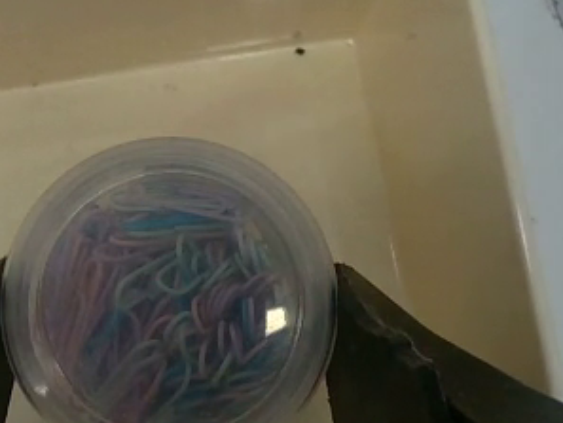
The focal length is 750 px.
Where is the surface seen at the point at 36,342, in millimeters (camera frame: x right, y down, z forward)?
(-42, 23, 124)

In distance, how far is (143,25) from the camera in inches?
6.27

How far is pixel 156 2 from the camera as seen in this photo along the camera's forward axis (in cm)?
14.8

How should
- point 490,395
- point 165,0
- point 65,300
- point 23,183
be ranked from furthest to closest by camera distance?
point 23,183 → point 165,0 → point 65,300 → point 490,395

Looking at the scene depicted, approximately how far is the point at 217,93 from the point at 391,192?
50 mm

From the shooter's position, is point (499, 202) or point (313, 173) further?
point (313, 173)

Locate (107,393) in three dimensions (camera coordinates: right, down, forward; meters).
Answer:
(-0.030, 0.031, 0.124)

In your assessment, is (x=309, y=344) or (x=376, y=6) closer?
(x=309, y=344)

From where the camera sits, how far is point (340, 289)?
13.7 centimetres

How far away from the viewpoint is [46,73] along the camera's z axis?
0.175m

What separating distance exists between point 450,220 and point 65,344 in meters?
0.079

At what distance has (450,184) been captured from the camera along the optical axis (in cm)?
15.1

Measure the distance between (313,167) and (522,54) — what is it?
0.217 ft

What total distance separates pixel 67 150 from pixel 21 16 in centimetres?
4.5

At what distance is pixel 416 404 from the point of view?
91 mm

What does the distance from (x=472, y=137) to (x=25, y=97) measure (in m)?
0.109

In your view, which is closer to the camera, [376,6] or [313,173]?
[376,6]

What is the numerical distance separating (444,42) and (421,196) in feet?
0.126

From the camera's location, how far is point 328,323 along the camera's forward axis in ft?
0.438

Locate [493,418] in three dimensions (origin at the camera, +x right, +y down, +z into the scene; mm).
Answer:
(22, 21, 79)

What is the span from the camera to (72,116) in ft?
0.597

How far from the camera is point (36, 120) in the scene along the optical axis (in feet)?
0.593

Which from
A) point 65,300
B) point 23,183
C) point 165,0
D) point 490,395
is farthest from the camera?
point 23,183
